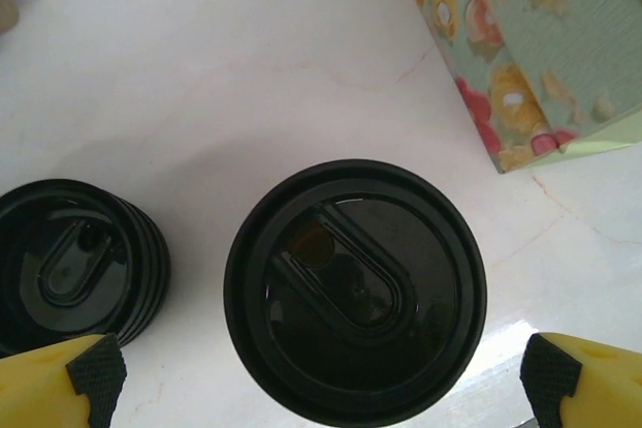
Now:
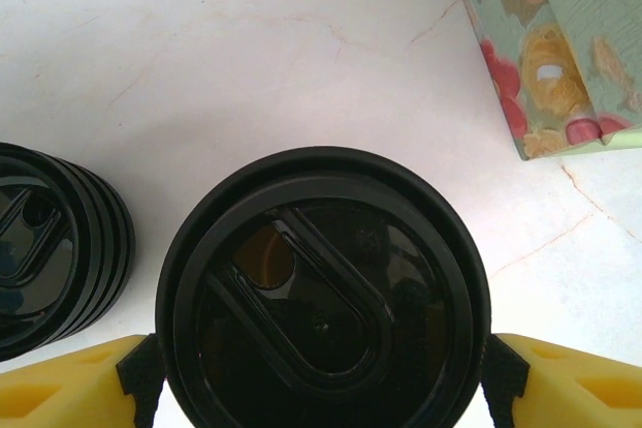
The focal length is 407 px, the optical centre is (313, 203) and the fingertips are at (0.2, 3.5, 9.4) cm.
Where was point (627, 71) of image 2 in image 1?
[569, 94]
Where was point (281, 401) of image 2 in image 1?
[334, 351]
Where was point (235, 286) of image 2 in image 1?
[290, 266]
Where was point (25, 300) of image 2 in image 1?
[80, 317]
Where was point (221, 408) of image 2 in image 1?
[284, 357]
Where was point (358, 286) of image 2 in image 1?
[386, 259]
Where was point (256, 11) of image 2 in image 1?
[265, 62]
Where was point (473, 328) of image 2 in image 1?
[473, 290]
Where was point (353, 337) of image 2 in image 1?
[385, 298]
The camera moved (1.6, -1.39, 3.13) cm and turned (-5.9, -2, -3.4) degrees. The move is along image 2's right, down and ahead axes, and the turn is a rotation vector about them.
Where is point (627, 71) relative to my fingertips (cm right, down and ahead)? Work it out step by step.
Match in image 1: (569, 94)
Lens distortion: small
Without the rotation = (569, 94) rotated by (5.9, 2, 3.4) degrees = (606, 61)
Disparity in x = 606 - 627 = -21 px
Pixels from centre = 606 - 313 = 293 px
Depth = (focal length * move right - pixels from centre * move ahead) / disparity = (407 * 1.6 - 293 * 3.13) / (-21) = (651.2 - 917.09) / (-21) = -265.89 / (-21) = 12.7 cm
Right of the camera = (x - centre x) * depth / focal length = (627 - 313) * 12.7 / 407 = 9.8 cm
Down from the camera = (y - centre y) * depth / focal length = (71 - 203) * 12.7 / 407 = -4.1 cm
From the fingertips = (right, down, depth) - fingertips = (9.8, -4.1, 12.7) - (0.2, 3.5, 9.4) = (9.6, -7.6, 3.3) cm
If I closed now, would that point be between the fingertips? no
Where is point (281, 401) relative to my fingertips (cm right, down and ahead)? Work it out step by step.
Match in image 1: (334, 351)
Lens distortion: small
Without the rotation = (334, 351) rotated by (5.9, 2, 3.4) degrees = (340, 307)
Disparity in y = 307 - 401 = -94 px
Pixels from centre = 307 - 203 = 104 px
Depth = (focal length * move down - pixels from centre * move ahead) / disparity = (407 * (-1.39) - 104 * 3.13) / (-94) = (-565.73 - 325.52) / (-94) = -891.25 / (-94) = 9.5 cm
Right of the camera = (x - centre x) * depth / focal length = (281 - 313) * 9.5 / 407 = -0.7 cm
Down from the camera = (y - centre y) * depth / focal length = (401 - 203) * 9.5 / 407 = 4.6 cm
From the fingertips = (right, down, depth) - fingertips = (-0.7, 4.6, 9.5) - (0.2, 3.5, 9.4) = (-0.9, 1.1, 0.1) cm
If I closed now, would that point be between the fingertips? maybe
